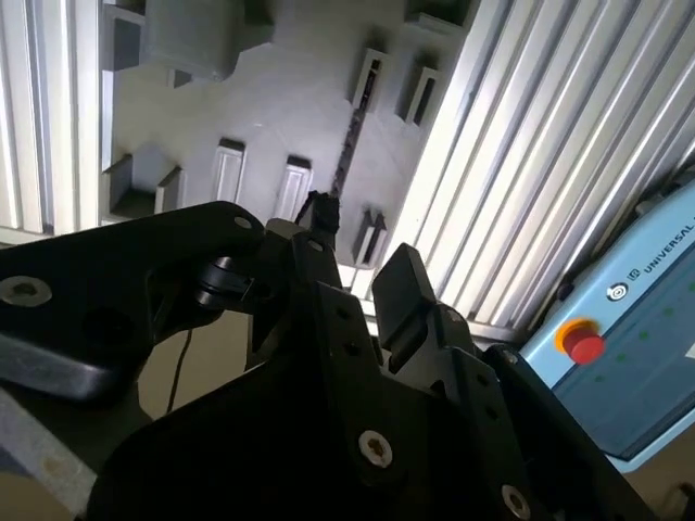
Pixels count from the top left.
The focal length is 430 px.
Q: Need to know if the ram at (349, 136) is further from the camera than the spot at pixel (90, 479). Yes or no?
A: yes
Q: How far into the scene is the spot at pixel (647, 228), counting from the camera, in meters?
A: Close to 0.316 meters.
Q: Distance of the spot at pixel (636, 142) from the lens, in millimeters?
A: Somewhere near 320 millimeters.
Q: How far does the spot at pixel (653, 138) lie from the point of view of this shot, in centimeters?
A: Estimated at 31.9 centimeters.
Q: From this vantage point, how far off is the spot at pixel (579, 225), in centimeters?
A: Roughly 35.2 centimeters.
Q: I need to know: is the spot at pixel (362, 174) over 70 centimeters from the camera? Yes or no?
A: no
